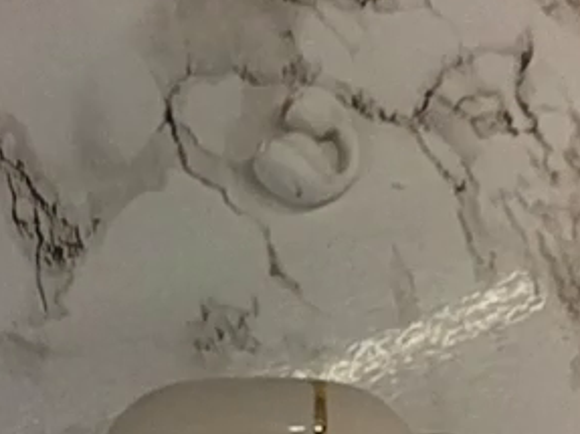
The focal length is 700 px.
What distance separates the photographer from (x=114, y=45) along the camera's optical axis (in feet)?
0.541

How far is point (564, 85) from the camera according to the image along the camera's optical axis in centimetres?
18.0

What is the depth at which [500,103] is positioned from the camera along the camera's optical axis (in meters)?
0.175

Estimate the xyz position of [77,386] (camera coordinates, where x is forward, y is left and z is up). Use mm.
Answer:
(142, 46, -36)

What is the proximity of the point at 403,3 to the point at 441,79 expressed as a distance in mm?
24

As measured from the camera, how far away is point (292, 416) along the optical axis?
8.0cm

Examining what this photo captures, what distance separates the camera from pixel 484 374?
0.510ft

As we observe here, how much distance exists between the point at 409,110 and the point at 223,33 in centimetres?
5.0

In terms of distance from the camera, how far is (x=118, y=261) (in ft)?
0.495

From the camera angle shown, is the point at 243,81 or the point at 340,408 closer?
the point at 340,408

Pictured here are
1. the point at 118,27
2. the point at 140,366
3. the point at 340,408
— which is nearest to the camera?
the point at 340,408

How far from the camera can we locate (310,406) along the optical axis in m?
0.082

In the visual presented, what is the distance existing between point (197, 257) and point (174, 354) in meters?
0.022

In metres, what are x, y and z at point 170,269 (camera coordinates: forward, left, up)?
(0.152, 0.026, -0.012)

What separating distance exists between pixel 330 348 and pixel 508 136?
7.2 centimetres

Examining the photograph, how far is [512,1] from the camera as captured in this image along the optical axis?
0.185 m

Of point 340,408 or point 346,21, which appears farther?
point 346,21

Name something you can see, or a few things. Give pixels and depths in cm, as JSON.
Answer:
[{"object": "rounded earbud", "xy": [306, 156], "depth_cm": 14.7}]
